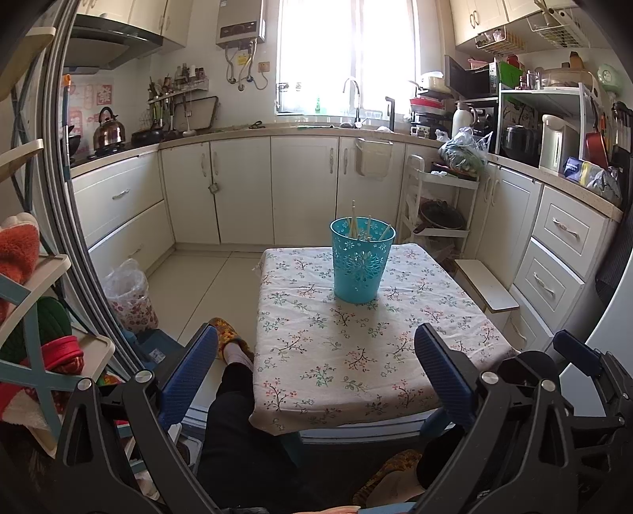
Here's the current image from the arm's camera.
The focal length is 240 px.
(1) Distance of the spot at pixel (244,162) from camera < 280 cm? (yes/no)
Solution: Yes.
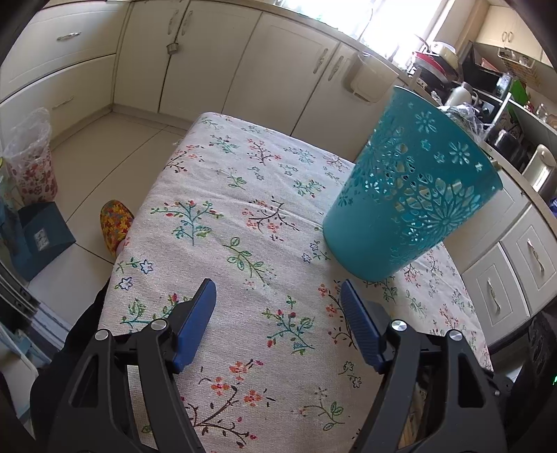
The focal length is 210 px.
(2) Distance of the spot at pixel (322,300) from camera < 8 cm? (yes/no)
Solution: No.
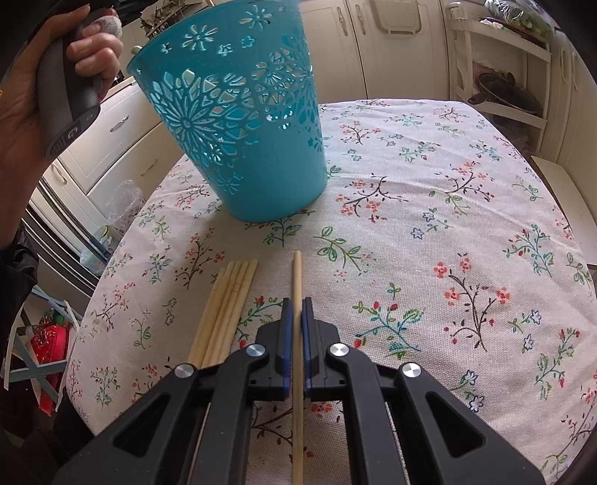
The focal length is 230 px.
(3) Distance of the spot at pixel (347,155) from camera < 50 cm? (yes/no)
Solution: Yes.
